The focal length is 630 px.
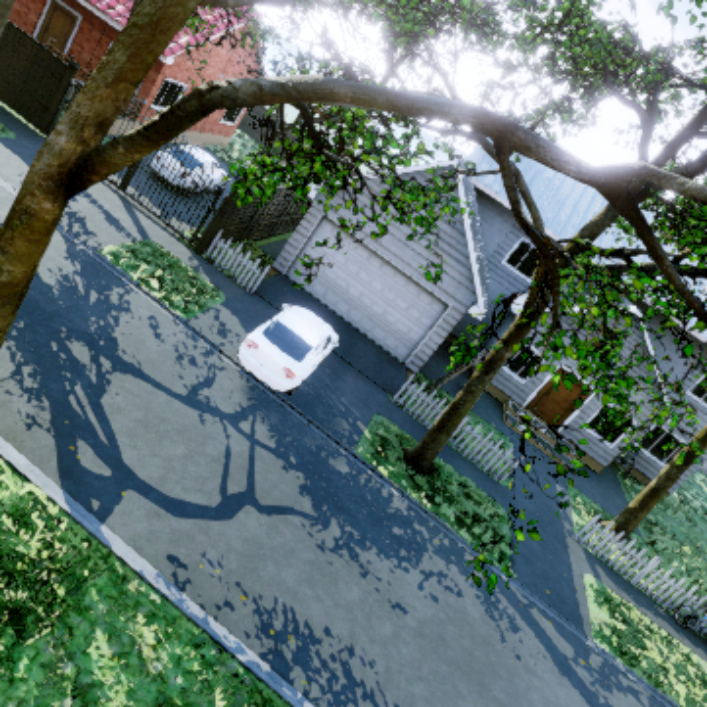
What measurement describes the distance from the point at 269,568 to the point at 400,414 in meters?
9.03

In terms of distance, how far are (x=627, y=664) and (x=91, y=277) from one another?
15.4 metres

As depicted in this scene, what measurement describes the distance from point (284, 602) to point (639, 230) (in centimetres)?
777

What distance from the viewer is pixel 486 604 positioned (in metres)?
13.9

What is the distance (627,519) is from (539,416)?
5.71 metres

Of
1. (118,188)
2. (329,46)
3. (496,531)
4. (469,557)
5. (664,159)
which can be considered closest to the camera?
(329,46)

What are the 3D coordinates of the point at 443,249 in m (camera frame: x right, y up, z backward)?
(2.73, 3.30, -19.70)

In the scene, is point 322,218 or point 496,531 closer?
point 496,531

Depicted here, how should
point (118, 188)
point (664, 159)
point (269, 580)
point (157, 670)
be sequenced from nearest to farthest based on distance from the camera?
1. point (157, 670)
2. point (269, 580)
3. point (664, 159)
4. point (118, 188)

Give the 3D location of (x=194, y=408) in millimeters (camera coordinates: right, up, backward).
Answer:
(-3339, -1104, -12876)

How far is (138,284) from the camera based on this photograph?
15566 mm

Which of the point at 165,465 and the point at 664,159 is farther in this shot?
the point at 664,159

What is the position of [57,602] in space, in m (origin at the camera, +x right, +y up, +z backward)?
(-3.68, -3.05, -7.64)

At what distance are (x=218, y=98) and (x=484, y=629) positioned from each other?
1153 cm

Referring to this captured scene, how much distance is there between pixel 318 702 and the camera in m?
9.17

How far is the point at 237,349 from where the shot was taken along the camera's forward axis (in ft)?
52.9

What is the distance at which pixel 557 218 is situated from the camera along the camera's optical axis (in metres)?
26.6

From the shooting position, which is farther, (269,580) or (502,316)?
(269,580)

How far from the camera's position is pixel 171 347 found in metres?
14.2

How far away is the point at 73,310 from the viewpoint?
12.9 metres

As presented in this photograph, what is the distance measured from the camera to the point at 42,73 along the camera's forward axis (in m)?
19.0

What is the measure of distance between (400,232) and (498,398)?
9.15m

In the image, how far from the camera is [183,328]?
15.4m
